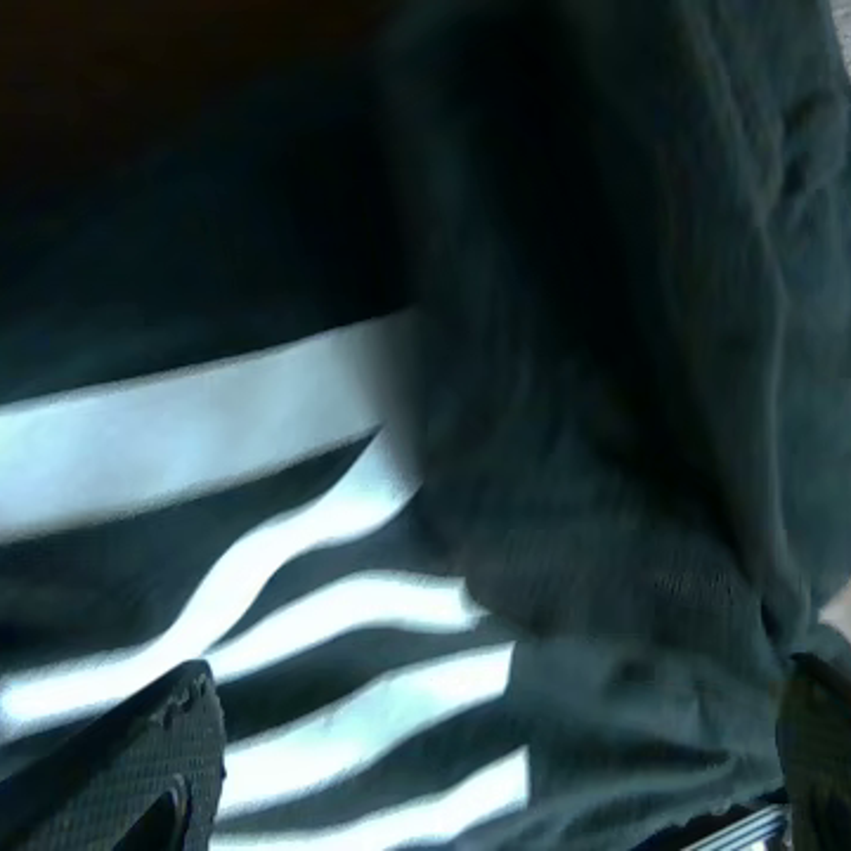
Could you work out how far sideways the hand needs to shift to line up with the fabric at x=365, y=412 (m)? left by 0.02 metres
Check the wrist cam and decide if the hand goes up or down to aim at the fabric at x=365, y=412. up
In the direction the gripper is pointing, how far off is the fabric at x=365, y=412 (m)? roughly 0.04 metres
